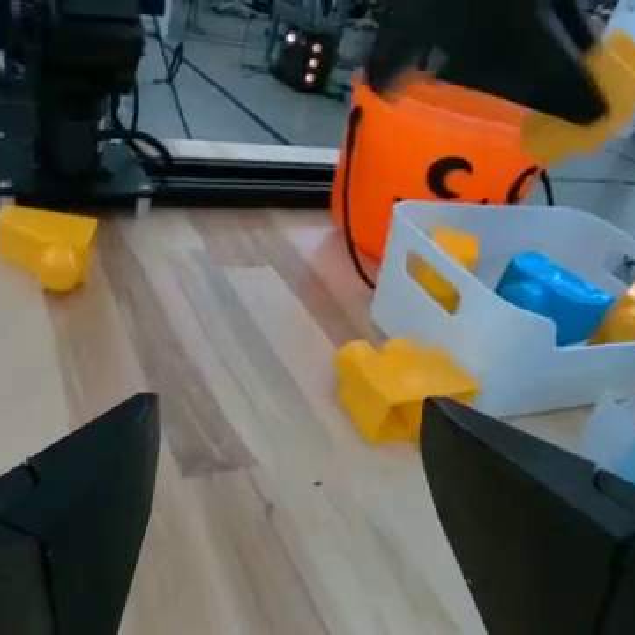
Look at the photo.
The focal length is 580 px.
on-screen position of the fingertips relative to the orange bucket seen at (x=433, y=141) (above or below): below
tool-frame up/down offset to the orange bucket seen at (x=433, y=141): up: 3.1 cm
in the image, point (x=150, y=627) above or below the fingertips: below
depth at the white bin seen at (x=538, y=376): 32.7 cm
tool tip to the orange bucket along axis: 33.9 cm
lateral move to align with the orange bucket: right: 12.8 cm
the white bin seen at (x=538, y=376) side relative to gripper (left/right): right
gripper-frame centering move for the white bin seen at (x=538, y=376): right: 15.9 cm / down: 8.9 cm
